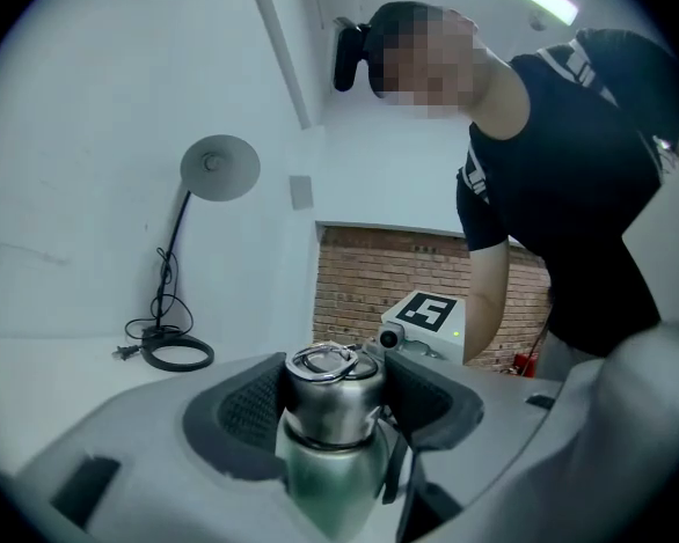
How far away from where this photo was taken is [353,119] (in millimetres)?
1306

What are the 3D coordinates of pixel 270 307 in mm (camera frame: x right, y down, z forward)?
(-395, 208, 951)

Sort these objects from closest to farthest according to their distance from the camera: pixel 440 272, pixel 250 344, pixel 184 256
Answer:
pixel 184 256, pixel 250 344, pixel 440 272

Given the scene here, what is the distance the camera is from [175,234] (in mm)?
310

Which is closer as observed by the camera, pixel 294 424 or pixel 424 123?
pixel 294 424

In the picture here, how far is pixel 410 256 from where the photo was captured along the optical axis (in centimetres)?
121.8

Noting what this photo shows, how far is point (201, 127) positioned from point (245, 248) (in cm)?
48.0

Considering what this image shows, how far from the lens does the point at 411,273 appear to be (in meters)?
1.200

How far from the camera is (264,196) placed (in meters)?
0.789

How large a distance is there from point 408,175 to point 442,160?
356 millimetres

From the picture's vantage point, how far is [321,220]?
3.830ft

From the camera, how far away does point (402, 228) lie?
1.132 m

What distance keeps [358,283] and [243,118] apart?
1132mm

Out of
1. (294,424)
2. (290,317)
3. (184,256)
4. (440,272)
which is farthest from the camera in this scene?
(440,272)

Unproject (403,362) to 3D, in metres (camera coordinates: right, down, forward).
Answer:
(0.030, 0.043, 0.074)

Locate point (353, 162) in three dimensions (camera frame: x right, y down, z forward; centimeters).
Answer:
(11.6, -84.1, 121.2)

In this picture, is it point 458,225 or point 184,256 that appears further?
point 458,225

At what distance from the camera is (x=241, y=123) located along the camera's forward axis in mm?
506

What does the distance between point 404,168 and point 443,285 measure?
91.6 cm

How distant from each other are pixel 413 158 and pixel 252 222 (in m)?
1.267

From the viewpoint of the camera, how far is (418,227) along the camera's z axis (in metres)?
1.090

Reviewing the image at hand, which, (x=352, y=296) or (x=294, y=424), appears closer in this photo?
(x=294, y=424)

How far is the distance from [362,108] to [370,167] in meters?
0.843
